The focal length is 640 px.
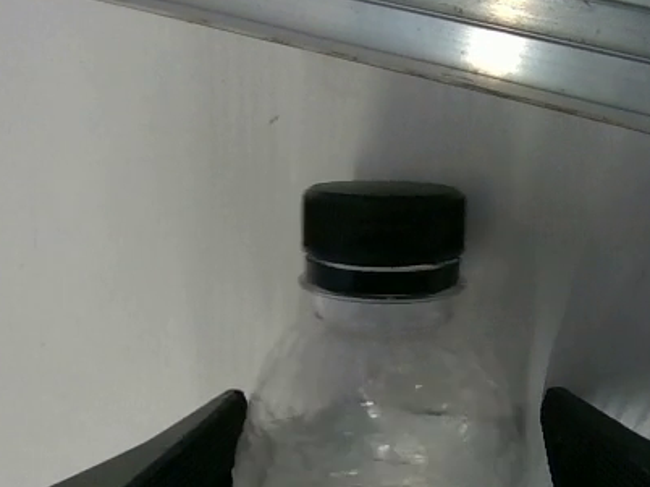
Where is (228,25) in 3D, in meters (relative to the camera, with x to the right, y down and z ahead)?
(-0.020, -0.046, 0.144)

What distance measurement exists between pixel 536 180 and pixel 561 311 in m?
0.030

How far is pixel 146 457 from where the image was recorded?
0.098 metres

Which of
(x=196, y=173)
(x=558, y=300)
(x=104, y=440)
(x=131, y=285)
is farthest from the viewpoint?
(x=104, y=440)

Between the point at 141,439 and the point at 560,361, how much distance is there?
13.4 cm

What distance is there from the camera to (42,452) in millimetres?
227

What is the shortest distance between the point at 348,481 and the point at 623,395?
68 mm

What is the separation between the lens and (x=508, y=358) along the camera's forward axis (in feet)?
0.466

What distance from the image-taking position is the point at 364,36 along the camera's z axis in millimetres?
135

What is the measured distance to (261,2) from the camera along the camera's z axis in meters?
0.144

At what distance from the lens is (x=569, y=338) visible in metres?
0.134

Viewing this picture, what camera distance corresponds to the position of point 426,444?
0.358ft

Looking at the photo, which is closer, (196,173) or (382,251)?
(382,251)

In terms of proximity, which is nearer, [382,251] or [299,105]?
[382,251]

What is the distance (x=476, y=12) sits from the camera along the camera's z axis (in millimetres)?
126

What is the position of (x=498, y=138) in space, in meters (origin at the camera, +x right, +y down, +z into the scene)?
(0.035, -0.021, 0.127)

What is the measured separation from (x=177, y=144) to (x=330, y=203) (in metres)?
0.059

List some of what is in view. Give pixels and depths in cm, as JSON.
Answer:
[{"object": "black-labelled bottle", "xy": [377, 474], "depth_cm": 10.8}]
